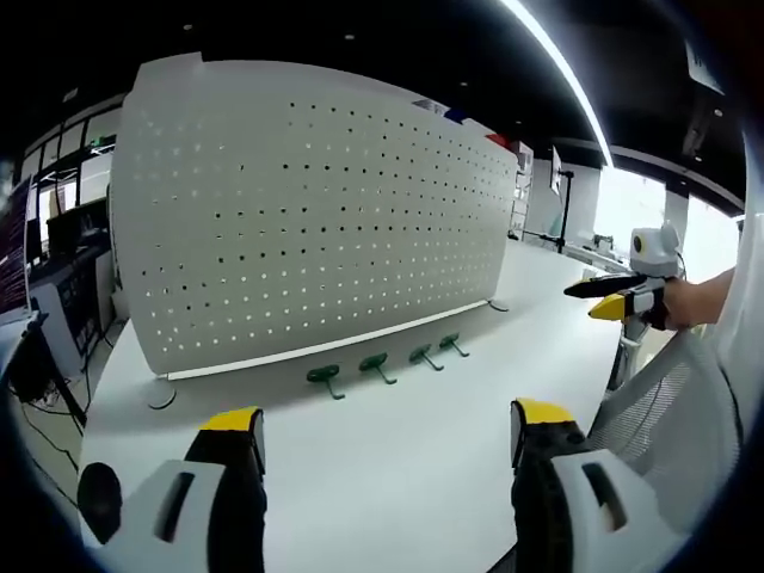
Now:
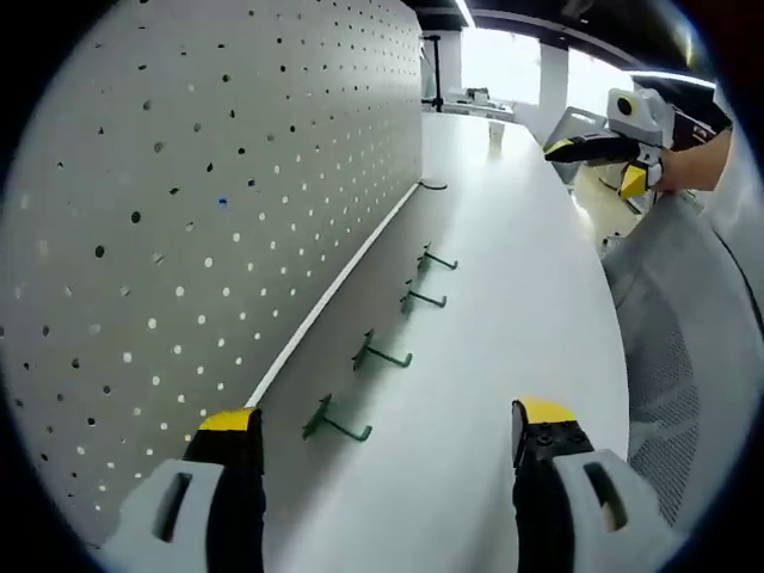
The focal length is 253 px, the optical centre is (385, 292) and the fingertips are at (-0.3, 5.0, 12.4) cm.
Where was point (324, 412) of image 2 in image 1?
[329, 377]
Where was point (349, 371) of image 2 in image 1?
[357, 368]
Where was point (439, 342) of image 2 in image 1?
[420, 384]
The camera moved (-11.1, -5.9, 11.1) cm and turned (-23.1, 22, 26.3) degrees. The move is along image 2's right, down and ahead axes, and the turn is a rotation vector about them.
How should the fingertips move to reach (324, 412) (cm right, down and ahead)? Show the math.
Match in image 1: (329, 377)
Lens distortion: small
Corrected for the turn = (329, 377) rotated by (23.1, -22, -26.3) degrees = (249, 319)
Disparity in y = 319 - 412 = -93 px
Pixels from centre = 319 - 292 = 27 px
Depth = (focal length × move down - pixels from centre × move ahead) / disparity = (253 × (-5.9) - 27 × 11.1) / (-93) = (-1492.7 - 299.7) / (-93) = -1792.4 / (-93) = 19.3 cm
Right of the camera ≈ -5.1 cm
Down from the camera ≈ 10.3 cm
From the fingertips = (right, down, depth) - fingertips = (-5.1, 10.3, 19.3) - (-0.3, 5.0, 12.4) = (-4.8, 5.3, 6.9) cm
Between the fingers? no
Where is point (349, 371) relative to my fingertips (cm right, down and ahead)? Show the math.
Match in image 1: (357, 368)
Lens distortion: small
Corrected for the turn = (357, 368) rotated by (23.1, -22, -26.3) degrees = (272, 296)
Disparity in x = 272 - 349 = -77 px
Pixels from centre = 272 - 385 = -113 px
Depth = (focal length × move right - pixels from centre × move ahead) / disparity = (253 × (-11.1) - (-113) × 11.1) / (-77) = (-2808.3 - (-1254.3)) / (-77) = -1554 / (-77) = 20.2 cm
Right of the camera ≈ -3.0 cm
Down from the camera ≈ 6.7 cm
From the fingertips = (right, down, depth) - fingertips = (-3.0, 6.7, 20.2) - (-0.3, 5.0, 12.4) = (-2.7, 1.7, 7.8) cm
Between the fingers? no
